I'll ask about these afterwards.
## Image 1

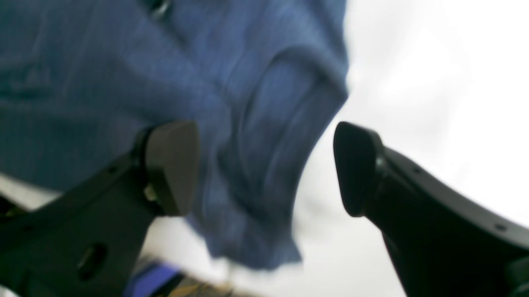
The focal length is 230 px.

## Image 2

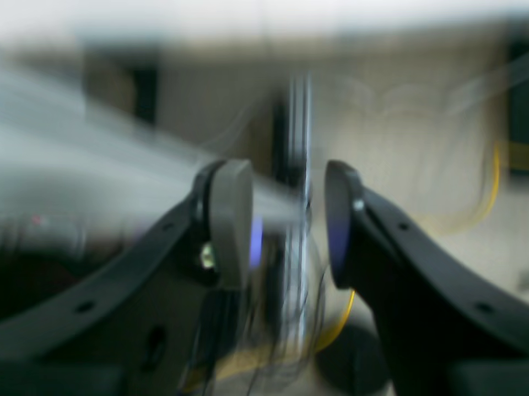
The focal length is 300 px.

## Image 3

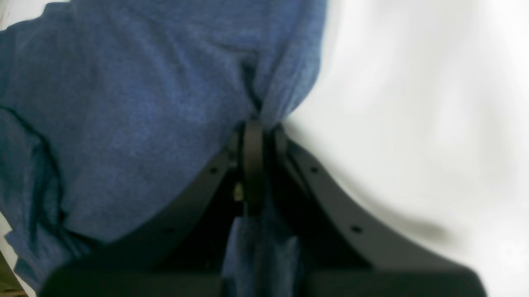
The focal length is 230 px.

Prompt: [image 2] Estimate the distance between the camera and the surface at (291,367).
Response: about 91.7 cm

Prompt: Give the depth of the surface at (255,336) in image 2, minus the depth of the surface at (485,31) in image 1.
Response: 75.3 cm

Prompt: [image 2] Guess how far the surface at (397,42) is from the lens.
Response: about 93.3 cm

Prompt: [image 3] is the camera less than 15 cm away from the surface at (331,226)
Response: yep

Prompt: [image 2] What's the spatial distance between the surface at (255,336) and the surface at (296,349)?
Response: about 13.2 cm

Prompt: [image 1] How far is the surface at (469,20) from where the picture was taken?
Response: about 18.7 cm

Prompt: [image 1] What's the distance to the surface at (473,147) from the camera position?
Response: about 20.7 cm

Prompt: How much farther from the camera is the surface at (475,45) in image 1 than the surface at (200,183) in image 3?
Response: 11.2 cm

